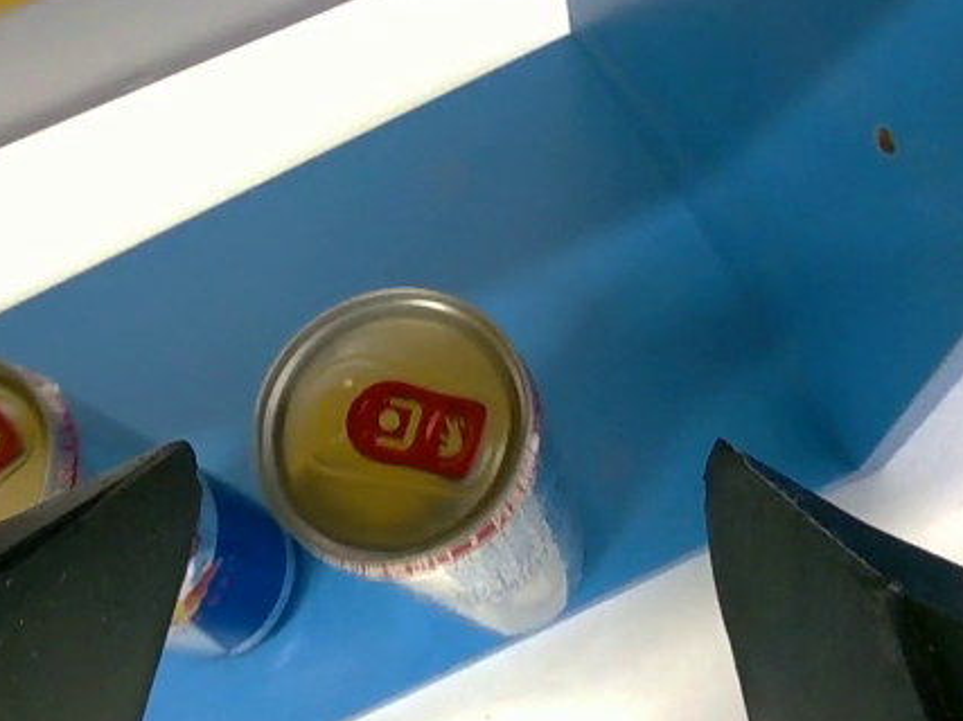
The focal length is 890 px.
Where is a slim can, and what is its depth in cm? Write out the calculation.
Position in the image: (407, 467)
Edges: (276, 513), (541, 434)
Apparent size = sqrt((541 - 276)^2 + (513 - 434)^2) = 277 px
Actual size ≈ 4.9 cm
Distance from the camera = focal length * actual size / apparent size = 890 * 4.9 / 277 = 15.7 cm
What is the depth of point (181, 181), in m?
0.371
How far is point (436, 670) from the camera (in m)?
0.272
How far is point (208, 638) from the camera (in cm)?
24.7
